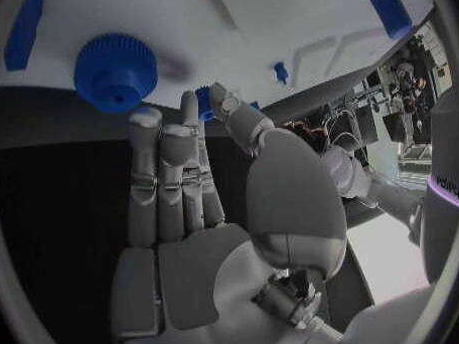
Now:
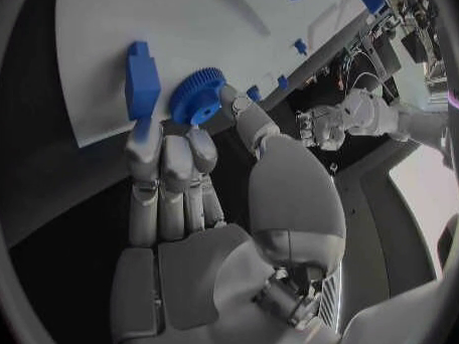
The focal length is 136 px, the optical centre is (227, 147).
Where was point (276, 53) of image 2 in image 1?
[248, 66]
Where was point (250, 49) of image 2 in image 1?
[207, 38]
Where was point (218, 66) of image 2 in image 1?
[158, 44]
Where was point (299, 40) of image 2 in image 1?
[281, 64]
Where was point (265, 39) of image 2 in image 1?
[231, 34]
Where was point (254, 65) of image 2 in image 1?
[215, 68]
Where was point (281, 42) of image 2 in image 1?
[256, 54]
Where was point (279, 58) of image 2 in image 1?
[252, 76]
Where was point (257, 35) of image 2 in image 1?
[217, 20]
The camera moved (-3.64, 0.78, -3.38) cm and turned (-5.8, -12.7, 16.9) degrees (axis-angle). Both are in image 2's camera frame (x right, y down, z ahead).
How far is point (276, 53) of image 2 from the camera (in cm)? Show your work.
Match in image 1: (248, 66)
Lens distortion: too large to triangulate
Depth ≈ 15.6 cm
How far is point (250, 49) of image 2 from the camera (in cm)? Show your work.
Match in image 1: (207, 38)
Lens distortion: too large to triangulate
Depth ≈ 11.6 cm
